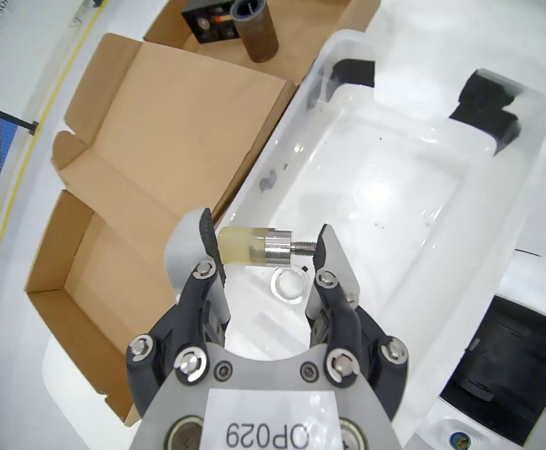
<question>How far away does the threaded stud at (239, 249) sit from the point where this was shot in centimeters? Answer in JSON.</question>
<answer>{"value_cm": 12.2}</answer>
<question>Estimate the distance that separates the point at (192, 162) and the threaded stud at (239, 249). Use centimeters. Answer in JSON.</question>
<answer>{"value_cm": 19.3}</answer>
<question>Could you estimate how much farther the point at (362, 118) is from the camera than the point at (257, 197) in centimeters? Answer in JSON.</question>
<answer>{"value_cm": 3.8}</answer>
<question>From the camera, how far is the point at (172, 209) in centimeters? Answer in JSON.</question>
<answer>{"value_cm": 27.1}</answer>
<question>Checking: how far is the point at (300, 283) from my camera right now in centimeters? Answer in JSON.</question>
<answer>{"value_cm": 26.3}</answer>
